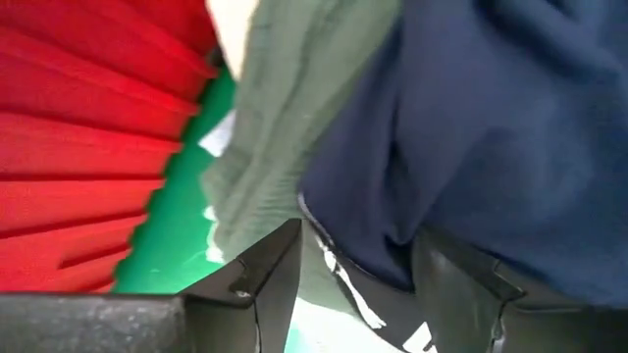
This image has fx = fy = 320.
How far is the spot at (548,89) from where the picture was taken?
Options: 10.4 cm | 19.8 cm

10.4 cm

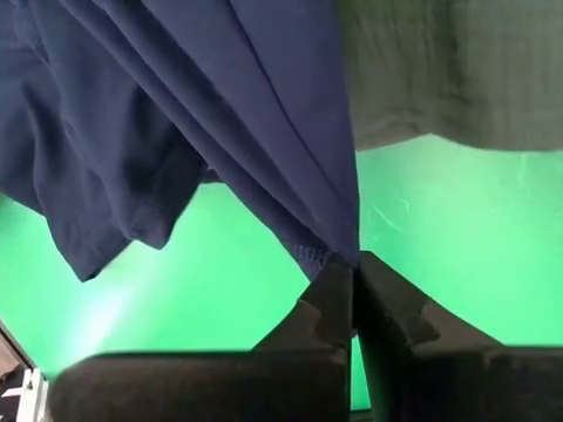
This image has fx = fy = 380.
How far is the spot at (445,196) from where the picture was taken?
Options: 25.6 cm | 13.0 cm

25.6 cm

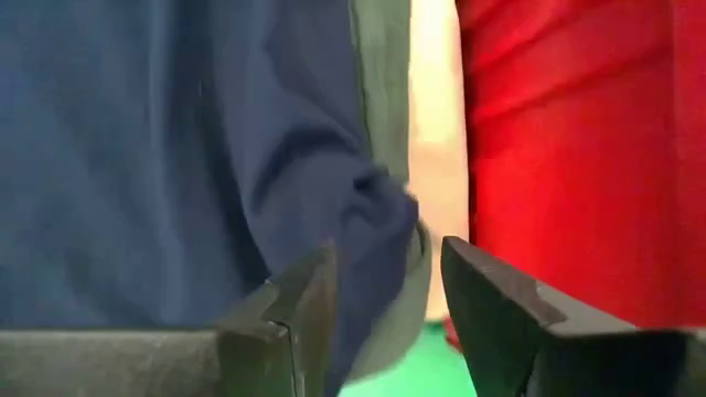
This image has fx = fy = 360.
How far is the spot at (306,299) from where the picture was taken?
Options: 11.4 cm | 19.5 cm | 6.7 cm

6.7 cm

